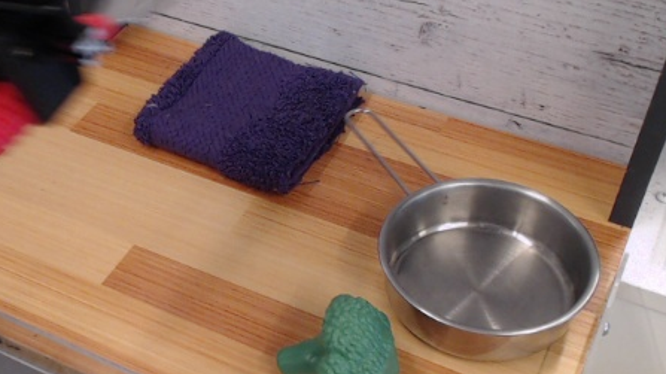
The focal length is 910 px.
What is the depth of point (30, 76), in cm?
32.4
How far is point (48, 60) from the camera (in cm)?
32.7
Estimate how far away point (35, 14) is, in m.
0.315
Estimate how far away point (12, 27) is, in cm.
31.2
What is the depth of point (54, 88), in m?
0.347
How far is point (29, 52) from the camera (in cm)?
31.8
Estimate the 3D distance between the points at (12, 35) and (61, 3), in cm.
2.8
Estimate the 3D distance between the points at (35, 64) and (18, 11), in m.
0.020
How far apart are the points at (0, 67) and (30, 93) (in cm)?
3.7
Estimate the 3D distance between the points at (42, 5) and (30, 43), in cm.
2.8
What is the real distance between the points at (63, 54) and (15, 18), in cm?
2.0
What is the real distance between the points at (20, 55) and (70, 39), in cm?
2.2
